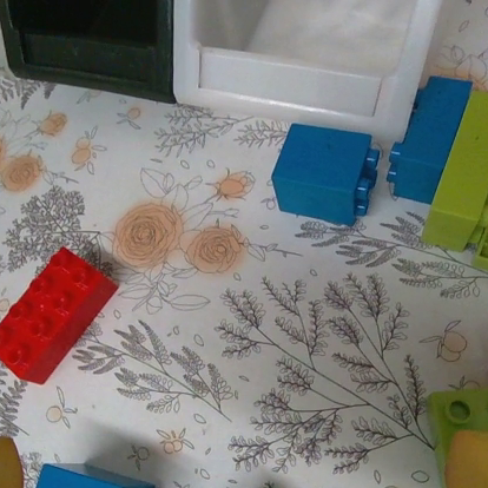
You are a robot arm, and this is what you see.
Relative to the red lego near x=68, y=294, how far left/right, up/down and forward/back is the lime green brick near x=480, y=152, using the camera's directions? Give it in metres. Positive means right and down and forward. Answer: (0.185, -0.060, -0.037)
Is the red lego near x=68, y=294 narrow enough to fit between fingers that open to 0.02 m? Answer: Nope.
